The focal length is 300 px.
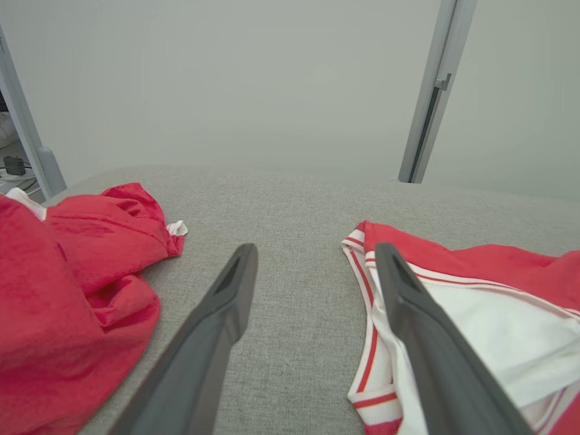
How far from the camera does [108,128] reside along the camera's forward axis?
2.717 feet

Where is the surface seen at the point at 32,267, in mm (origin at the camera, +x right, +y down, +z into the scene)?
(-139, 27, 170)

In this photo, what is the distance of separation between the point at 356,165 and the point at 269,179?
408mm

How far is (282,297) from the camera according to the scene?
0.768 feet

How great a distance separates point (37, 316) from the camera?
15.4cm

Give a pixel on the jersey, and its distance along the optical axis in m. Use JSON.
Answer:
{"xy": [540, 290], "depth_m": 0.208}

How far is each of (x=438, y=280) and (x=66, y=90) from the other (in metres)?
0.951

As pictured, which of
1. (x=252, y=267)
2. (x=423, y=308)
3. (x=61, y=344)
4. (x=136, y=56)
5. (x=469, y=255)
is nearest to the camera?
(x=423, y=308)

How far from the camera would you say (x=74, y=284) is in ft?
0.572

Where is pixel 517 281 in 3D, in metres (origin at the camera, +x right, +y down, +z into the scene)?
(0.185, 0.052, 0.219)

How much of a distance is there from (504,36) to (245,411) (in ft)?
2.621

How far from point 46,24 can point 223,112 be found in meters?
0.430

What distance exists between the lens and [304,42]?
2.166 feet

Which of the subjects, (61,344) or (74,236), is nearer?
(61,344)

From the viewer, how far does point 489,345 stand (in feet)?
0.546

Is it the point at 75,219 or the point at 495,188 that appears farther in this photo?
the point at 495,188

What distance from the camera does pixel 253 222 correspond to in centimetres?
32.6

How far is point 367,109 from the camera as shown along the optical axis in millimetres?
711
